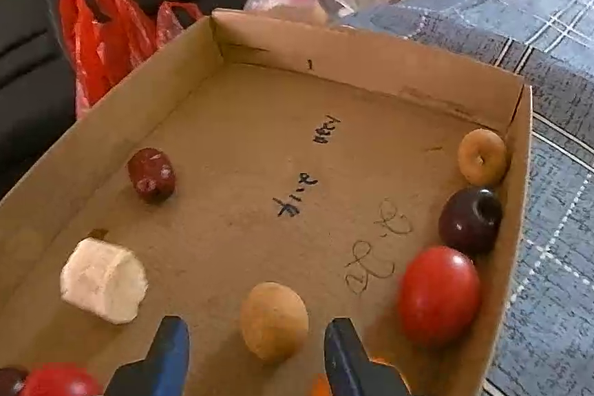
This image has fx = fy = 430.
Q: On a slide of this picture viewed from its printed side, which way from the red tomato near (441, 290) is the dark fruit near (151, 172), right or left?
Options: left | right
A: left
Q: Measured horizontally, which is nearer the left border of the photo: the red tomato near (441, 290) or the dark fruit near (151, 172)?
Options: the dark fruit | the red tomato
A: the dark fruit
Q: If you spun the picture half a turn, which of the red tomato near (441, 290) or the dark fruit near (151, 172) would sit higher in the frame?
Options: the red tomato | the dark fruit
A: the red tomato
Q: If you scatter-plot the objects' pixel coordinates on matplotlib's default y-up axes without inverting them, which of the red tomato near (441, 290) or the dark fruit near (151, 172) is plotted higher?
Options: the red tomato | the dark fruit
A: the red tomato
